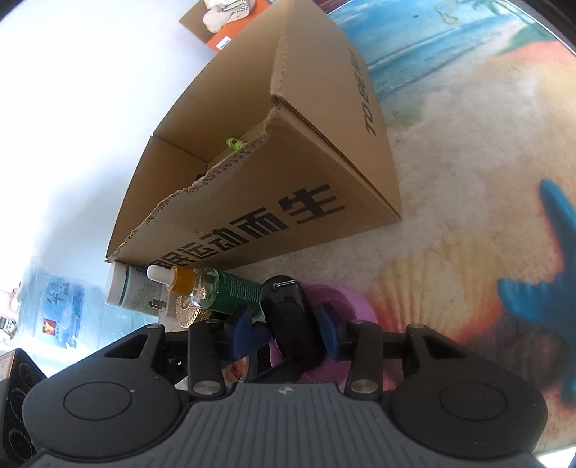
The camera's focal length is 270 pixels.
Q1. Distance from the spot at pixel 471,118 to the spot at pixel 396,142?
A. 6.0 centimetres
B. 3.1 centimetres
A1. A

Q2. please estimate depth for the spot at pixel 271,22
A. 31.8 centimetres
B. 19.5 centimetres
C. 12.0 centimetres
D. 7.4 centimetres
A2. B

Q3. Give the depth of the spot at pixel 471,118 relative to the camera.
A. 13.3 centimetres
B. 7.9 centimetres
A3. A

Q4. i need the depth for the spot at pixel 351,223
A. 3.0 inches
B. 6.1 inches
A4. B

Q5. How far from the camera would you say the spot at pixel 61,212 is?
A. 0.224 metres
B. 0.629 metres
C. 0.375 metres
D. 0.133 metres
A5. B

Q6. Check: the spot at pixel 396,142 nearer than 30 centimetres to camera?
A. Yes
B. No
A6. A

